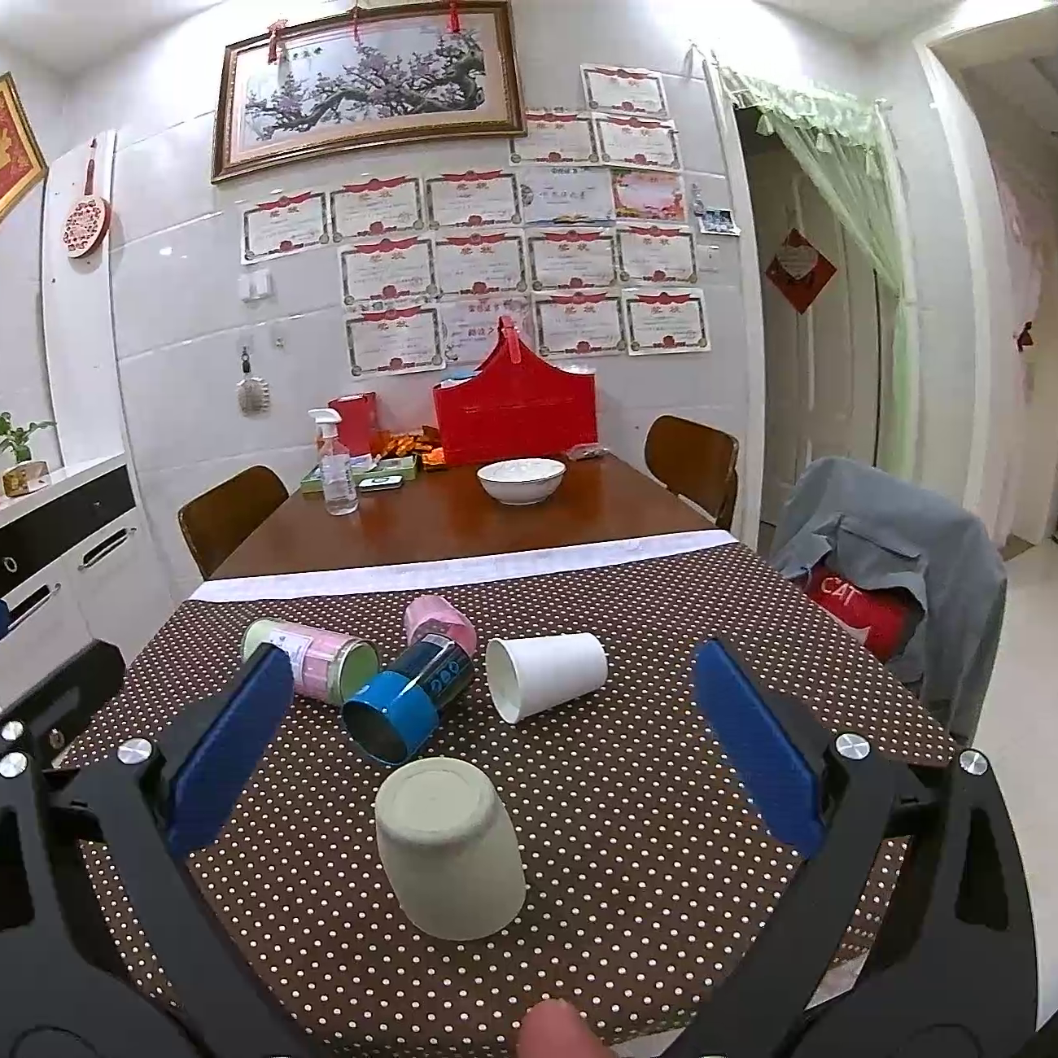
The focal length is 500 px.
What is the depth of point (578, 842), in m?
0.274
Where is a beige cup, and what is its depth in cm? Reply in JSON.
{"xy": [448, 842], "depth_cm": 18.5}
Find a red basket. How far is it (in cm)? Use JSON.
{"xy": [520, 405], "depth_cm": 127.2}
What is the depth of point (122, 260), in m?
1.193
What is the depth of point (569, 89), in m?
1.183
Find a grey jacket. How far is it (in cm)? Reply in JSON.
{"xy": [886, 531], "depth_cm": 61.3}
